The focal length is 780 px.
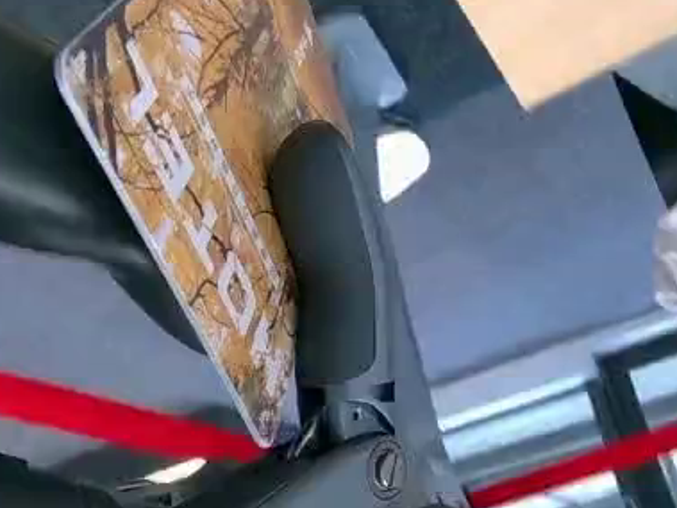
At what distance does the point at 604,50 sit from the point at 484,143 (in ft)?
4.72

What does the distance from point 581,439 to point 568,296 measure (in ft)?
3.59

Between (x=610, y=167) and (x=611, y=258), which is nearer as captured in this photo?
(x=610, y=167)

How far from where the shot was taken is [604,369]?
3.58m

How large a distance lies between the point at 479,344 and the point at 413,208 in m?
1.20

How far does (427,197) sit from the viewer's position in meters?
2.16

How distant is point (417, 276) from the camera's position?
101.04 inches

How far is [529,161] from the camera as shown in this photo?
2.08m

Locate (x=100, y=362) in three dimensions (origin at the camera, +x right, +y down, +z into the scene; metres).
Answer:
(-0.835, 0.381, 2.682)

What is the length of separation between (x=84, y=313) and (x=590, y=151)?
1.54m

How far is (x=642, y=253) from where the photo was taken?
2.72 m

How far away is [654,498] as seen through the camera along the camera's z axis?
2.92 metres

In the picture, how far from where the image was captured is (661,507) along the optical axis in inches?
114.21

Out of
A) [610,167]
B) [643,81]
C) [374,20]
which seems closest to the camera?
[643,81]

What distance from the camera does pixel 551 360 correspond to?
347.7cm

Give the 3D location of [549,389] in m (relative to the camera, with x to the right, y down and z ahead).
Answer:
(1.034, 0.666, 3.760)

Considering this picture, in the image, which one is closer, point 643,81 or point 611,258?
point 643,81
